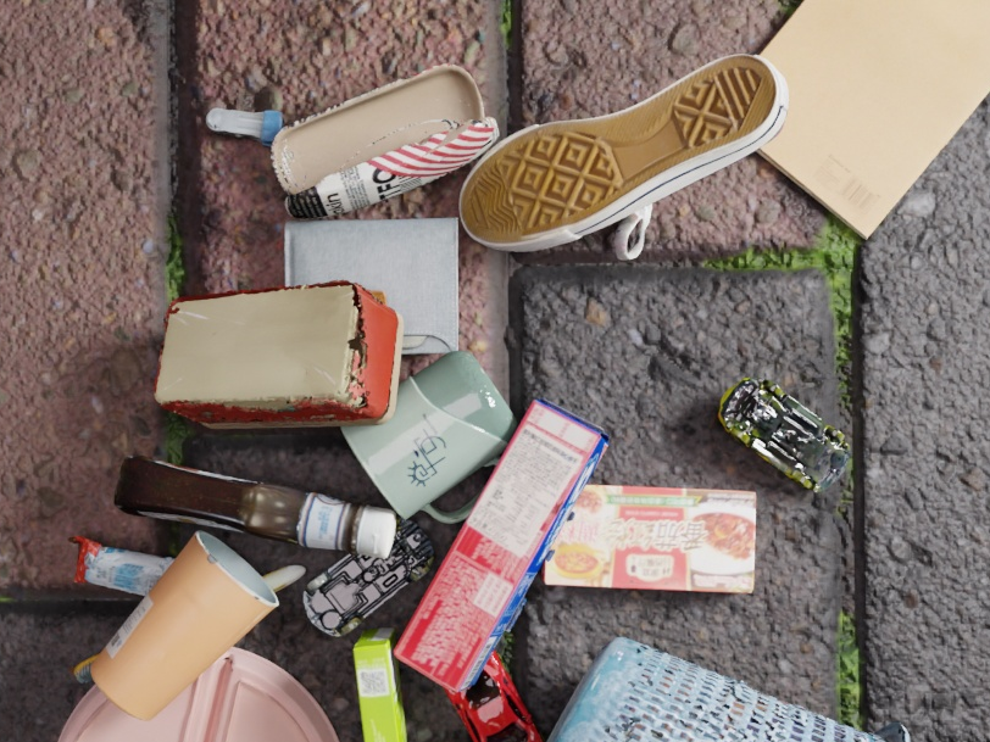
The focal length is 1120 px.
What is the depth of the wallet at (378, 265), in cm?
82.7
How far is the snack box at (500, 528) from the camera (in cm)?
78.6
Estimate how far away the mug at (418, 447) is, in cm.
80.5
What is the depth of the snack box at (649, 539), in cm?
82.1
